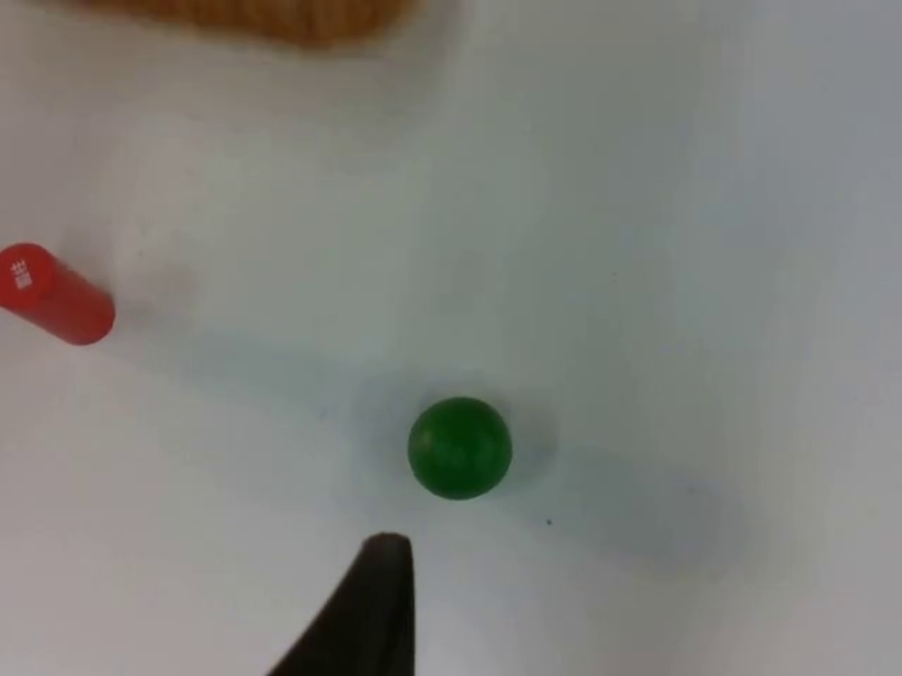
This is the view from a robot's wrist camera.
Range to the red cylinder in mm?

358

Please tell me whether the bare table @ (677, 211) or the green ball is farther from the camera.

bare table

Can I get the width of the green ball in mm?

44

